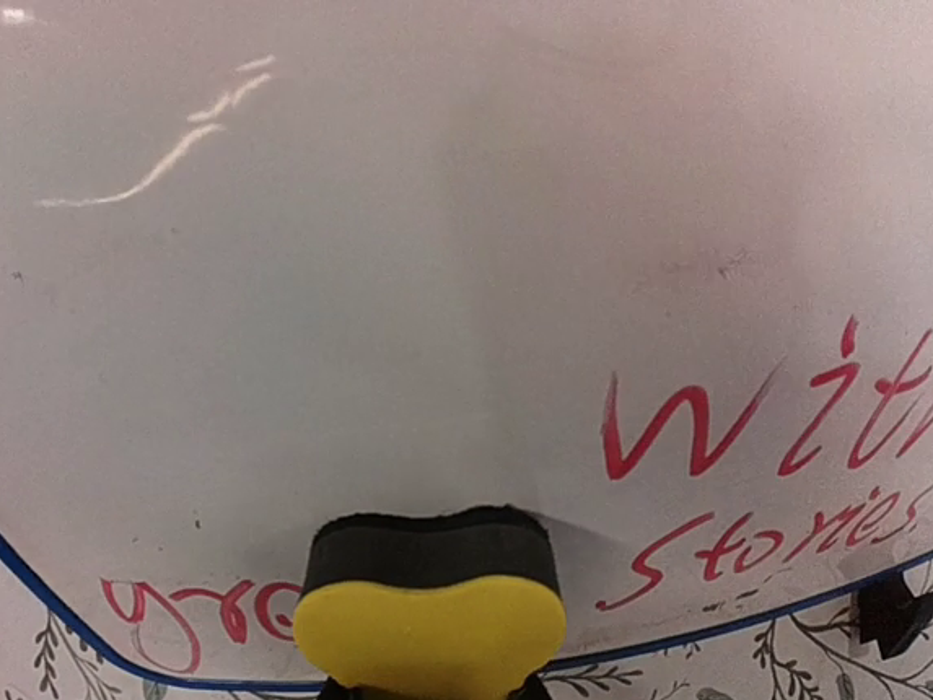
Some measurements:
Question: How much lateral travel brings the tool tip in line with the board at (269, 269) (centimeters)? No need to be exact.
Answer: I need to move sideways to line up with the board at (269, 269), and the move is 2 cm to the left.

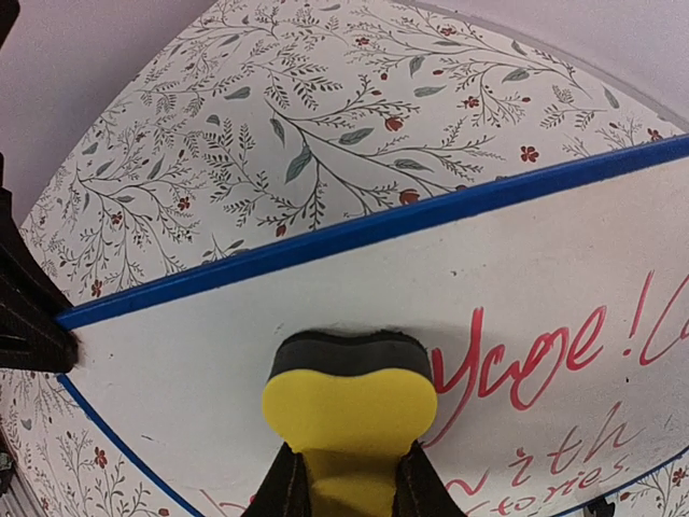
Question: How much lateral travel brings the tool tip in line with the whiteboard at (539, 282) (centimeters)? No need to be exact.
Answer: I need to move sideways to line up with the whiteboard at (539, 282), and the move is 5 cm to the right.

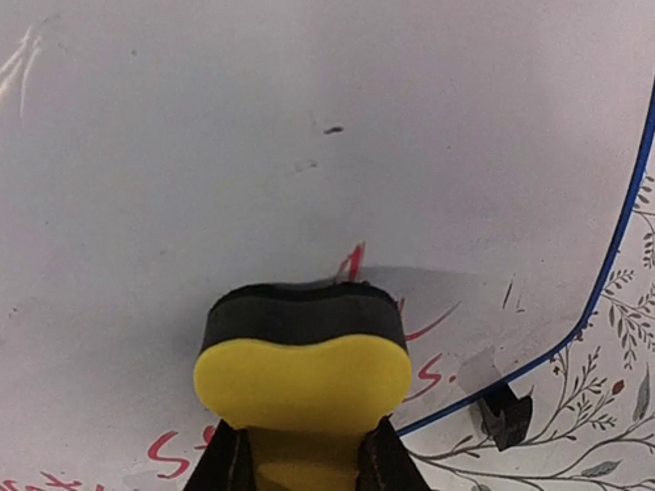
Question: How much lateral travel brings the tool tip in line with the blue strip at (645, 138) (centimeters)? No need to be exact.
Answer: I need to move sideways to line up with the blue strip at (645, 138), and the move is 10 cm to the right.

